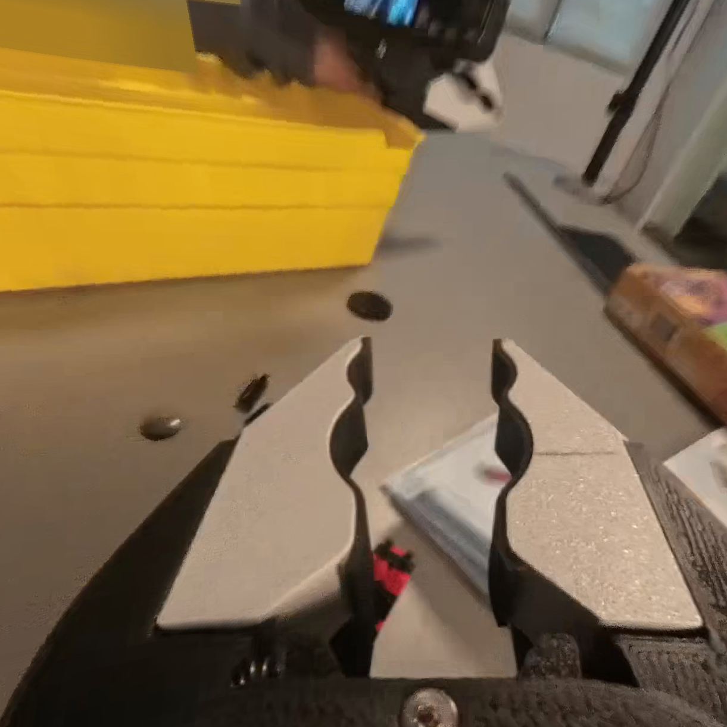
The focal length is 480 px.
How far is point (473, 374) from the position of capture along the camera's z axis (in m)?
0.313

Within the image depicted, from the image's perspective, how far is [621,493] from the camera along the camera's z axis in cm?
7.5

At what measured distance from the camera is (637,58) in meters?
2.828

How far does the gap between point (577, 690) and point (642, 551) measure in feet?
0.088

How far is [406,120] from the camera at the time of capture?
1.142ft

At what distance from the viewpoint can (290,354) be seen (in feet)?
0.962

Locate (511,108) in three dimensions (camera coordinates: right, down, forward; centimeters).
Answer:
(91.9, -153.4, 286.7)

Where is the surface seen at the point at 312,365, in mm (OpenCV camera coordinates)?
(-27, 2, 290)

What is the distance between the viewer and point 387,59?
0.314 metres

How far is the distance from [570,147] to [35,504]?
11.673ft

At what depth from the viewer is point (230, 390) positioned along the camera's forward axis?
26.2 cm

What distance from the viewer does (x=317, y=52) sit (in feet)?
1.092

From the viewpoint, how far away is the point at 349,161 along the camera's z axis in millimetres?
314

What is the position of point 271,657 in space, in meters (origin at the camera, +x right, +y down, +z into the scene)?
(-0.012, 0.040, 0.066)
